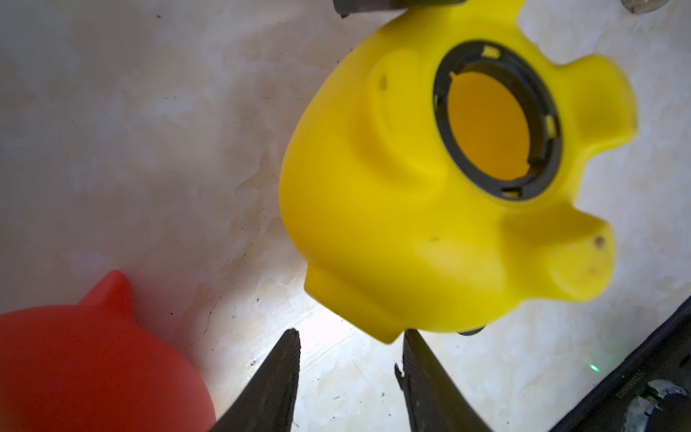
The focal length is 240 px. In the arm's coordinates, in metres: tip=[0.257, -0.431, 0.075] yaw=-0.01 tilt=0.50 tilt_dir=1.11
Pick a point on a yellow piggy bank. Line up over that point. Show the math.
Yellow piggy bank: pixel (392, 209)
Going straight down, the gripper lands at: (325, 289)
Offset right in the image ~ 0.004 m
Offset up in the image ~ 0.050 m
Image right, in the arm's axes = (cos(yaw), sin(yaw)) = (cos(-0.01), sin(-0.01)) = (1.000, -0.010)
Image up, in the arm's axes = (-sin(yaw), cos(yaw)) = (0.010, 1.000)
Move = offset right * image right + offset up * image up = 0.004 * (1.000, -0.010) + 0.050 * (0.010, 1.000) = (0.005, 0.050) m
Goal = tip + move = (0.257, -0.431) + (0.005, 0.050) = (0.262, -0.381) m
Length of the move = sqrt(0.005**2 + 0.050**2) = 0.050 m
Already lined up (within 0.02 m)? 0.050 >= 0.02, so no
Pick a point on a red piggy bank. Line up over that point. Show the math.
Red piggy bank: pixel (86, 367)
Going straight down, the gripper lands at: (325, 289)
Offset right in the image ~ -0.086 m
Offset up in the image ~ 0.003 m
Image right, in the arm's axes = (cos(yaw), sin(yaw)) = (cos(-0.01), sin(-0.01)) = (1.000, -0.010)
Image up, in the arm's axes = (-sin(yaw), cos(yaw)) = (0.010, 1.000)
Move = offset right * image right + offset up * image up = -0.086 * (1.000, -0.010) + 0.003 * (0.010, 1.000) = (-0.086, 0.004) m
Goal = tip + move = (0.257, -0.431) + (-0.086, 0.004) = (0.171, -0.427) m
Length of the move = sqrt((-0.086)**2 + 0.004**2) = 0.086 m
Already lined up (within 0.02 m)? 0.086 >= 0.02, so no
